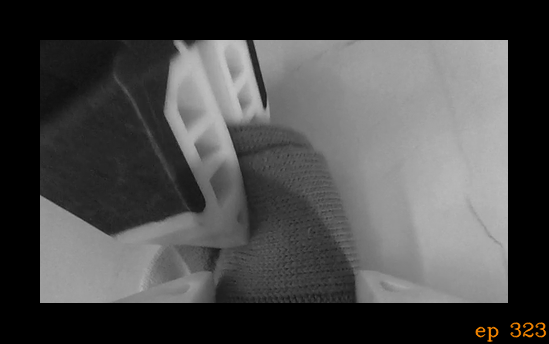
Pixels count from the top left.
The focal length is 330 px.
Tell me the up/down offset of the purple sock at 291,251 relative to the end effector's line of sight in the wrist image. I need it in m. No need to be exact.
0.01 up
